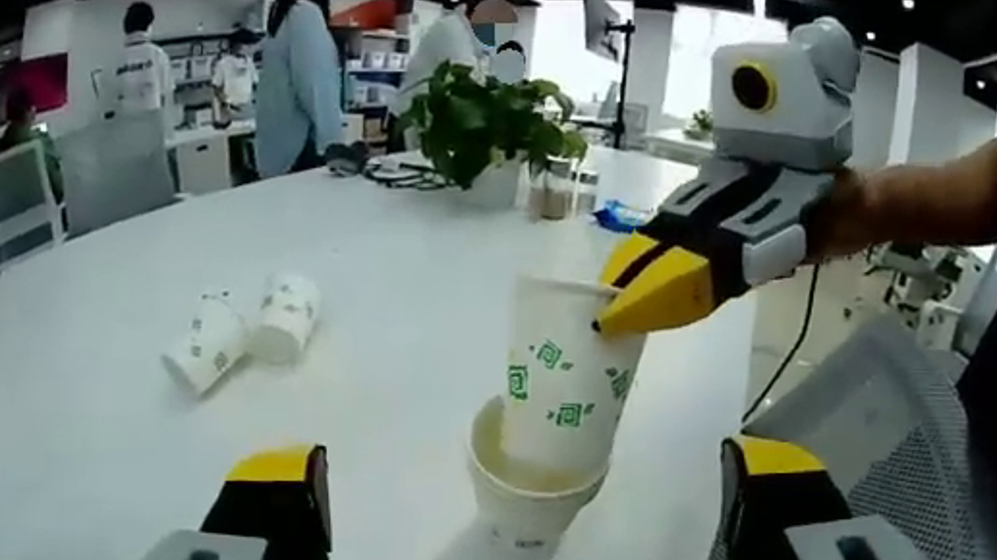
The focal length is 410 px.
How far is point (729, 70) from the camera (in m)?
0.173
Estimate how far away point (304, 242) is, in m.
0.624
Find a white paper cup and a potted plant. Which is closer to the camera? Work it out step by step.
White paper cup: pixel (570, 373), depth ≈ 16.7 cm
Potted plant: pixel (480, 126), depth ≈ 72.3 cm
Depths: 16.7 < 72.3
Closer to the camera: white paper cup
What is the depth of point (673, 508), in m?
0.248
